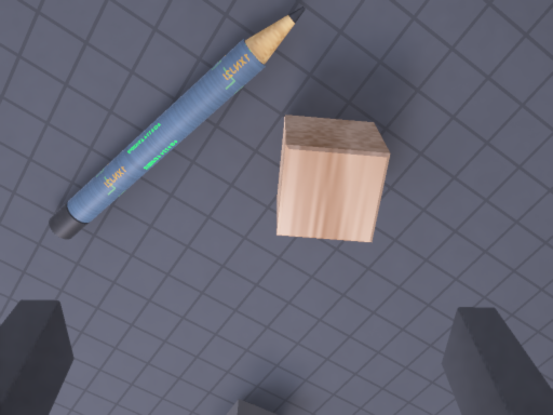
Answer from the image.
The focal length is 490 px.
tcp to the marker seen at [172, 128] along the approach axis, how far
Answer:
95 millimetres.
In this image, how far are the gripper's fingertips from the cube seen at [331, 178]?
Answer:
74 millimetres.
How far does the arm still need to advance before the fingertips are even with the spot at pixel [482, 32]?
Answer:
107 millimetres.
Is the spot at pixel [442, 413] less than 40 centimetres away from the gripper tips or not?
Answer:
Yes.
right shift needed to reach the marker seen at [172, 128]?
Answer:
No.
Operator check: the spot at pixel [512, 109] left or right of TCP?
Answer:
Right.
